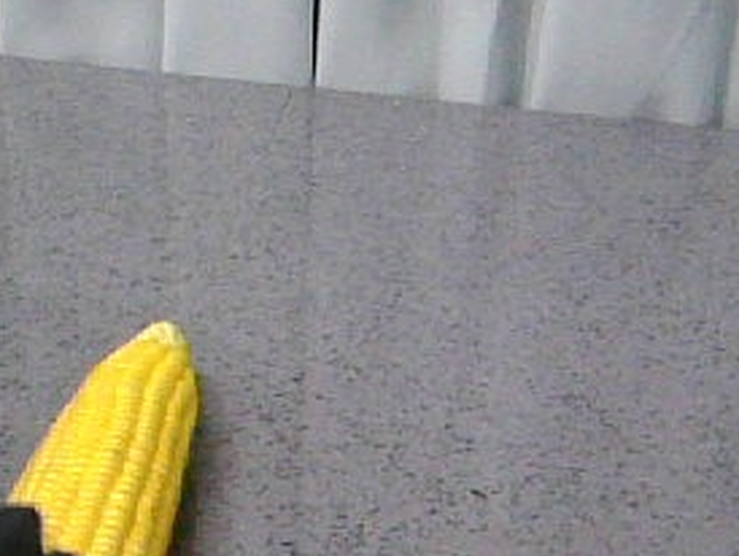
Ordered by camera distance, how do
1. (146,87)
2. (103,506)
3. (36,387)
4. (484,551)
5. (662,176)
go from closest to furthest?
(103,506)
(484,551)
(36,387)
(662,176)
(146,87)

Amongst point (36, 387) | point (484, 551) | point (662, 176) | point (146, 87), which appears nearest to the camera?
point (484, 551)

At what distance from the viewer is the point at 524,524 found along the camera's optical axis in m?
0.462

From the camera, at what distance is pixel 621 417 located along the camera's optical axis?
52.1 centimetres

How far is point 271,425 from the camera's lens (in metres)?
0.503

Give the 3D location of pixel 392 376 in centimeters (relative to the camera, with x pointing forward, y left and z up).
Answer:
(53.4, -0.9, -3.9)

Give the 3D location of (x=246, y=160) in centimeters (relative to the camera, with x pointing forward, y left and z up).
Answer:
(69.5, 6.4, 6.1)

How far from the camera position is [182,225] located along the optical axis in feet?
2.067

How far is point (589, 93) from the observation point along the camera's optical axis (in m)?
0.782

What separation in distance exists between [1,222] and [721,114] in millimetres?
422

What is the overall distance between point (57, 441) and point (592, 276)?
0.288m

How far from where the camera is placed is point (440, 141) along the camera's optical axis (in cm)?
73.7

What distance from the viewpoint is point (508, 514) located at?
0.467m

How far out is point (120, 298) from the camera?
0.572m

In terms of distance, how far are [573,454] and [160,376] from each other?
15.8cm

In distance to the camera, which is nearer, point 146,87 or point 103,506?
point 103,506

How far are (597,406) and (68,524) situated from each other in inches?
9.07

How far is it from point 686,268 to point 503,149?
0.479 ft

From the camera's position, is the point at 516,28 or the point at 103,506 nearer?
the point at 103,506

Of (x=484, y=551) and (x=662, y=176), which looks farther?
(x=662, y=176)

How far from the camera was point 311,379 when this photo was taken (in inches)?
20.82

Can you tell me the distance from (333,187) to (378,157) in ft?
0.144

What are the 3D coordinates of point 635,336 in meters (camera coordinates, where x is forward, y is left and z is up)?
(0.575, -0.115, -0.025)
